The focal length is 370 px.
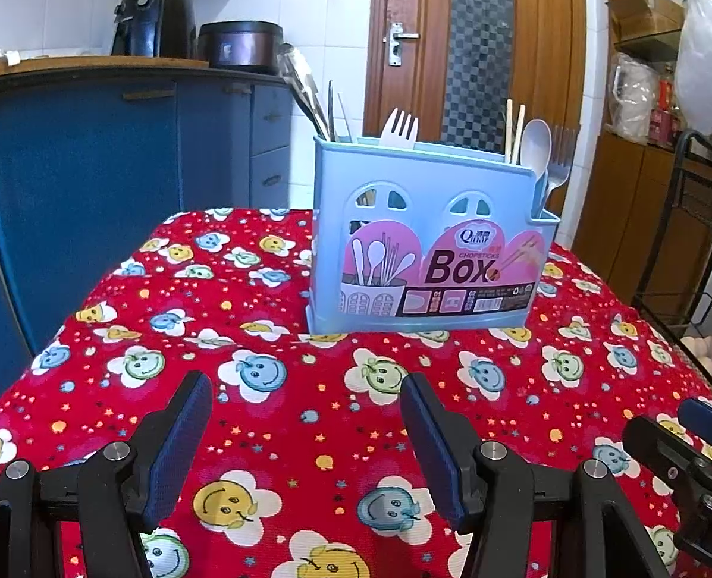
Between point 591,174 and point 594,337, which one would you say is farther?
point 591,174

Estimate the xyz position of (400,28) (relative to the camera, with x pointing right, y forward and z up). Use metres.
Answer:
(0.198, 1.114, 0.962)

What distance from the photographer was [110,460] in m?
0.06

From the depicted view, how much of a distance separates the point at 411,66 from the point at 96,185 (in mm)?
1156

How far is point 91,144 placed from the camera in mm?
446

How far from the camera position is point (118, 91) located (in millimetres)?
463

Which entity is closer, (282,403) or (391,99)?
(282,403)

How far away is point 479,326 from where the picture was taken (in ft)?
0.91

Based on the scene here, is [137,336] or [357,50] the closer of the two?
[137,336]

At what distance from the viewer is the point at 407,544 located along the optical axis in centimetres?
13.1

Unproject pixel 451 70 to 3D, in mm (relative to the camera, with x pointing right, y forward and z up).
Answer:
(381, 1174, 809)

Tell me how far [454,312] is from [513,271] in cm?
5.6

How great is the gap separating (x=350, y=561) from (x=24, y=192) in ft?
1.83

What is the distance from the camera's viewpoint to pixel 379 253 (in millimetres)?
230

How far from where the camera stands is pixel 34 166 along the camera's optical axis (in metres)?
0.34

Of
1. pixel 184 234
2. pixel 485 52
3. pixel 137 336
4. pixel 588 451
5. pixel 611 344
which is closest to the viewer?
pixel 588 451

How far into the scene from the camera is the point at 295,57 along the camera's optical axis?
258mm

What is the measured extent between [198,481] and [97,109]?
58.6 cm

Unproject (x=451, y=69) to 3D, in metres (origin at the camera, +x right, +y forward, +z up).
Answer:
(0.383, 1.170, 0.812)

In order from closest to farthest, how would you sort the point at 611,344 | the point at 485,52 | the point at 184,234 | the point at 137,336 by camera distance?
1. the point at 137,336
2. the point at 611,344
3. the point at 184,234
4. the point at 485,52

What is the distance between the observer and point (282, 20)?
116.7 centimetres

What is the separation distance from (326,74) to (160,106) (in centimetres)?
87.1

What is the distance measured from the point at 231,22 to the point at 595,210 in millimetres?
1402
